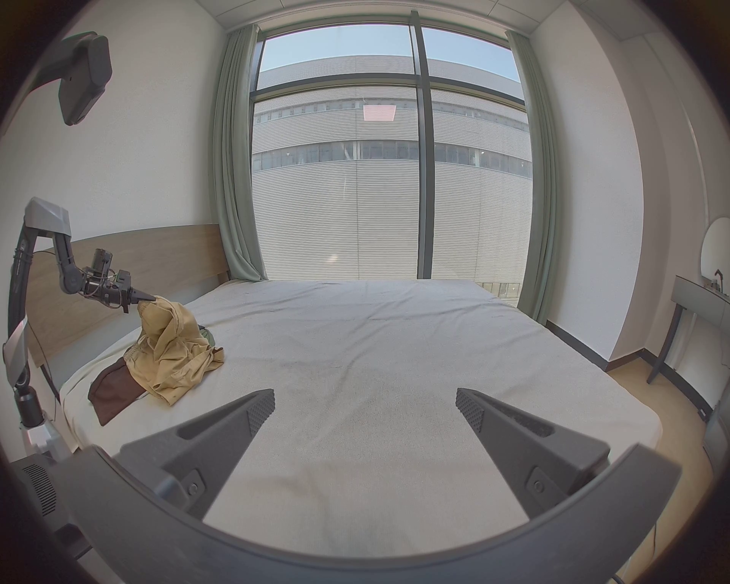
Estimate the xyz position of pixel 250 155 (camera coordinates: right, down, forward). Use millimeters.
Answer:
(-902, -1079, 1226)

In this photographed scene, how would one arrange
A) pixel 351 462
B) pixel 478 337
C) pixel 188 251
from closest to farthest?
pixel 351 462 → pixel 478 337 → pixel 188 251

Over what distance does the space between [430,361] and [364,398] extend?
232 mm

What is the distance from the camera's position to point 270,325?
75.6 cm

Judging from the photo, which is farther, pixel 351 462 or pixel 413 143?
pixel 413 143

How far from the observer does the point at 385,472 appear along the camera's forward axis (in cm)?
25.1

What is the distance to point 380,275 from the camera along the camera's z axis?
1600 mm

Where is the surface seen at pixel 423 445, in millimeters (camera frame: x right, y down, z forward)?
(107, 277, 294)

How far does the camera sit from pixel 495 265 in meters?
1.447

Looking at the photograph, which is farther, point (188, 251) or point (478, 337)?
point (188, 251)

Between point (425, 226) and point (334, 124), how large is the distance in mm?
1086

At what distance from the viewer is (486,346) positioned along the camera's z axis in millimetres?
582

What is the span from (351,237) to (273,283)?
2.269 ft

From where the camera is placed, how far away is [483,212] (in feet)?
4.382

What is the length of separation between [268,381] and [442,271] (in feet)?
4.551

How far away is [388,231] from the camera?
59.15 inches

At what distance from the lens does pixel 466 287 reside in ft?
4.041

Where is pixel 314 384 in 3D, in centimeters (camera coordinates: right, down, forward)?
(-12.5, 22.9, 45.9)

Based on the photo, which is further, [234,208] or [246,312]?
[234,208]

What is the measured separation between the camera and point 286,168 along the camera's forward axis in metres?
1.342

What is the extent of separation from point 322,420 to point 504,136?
2138 millimetres

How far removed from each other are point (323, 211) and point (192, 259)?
1017mm

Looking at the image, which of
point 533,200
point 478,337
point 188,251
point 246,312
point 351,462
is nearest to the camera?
point 351,462
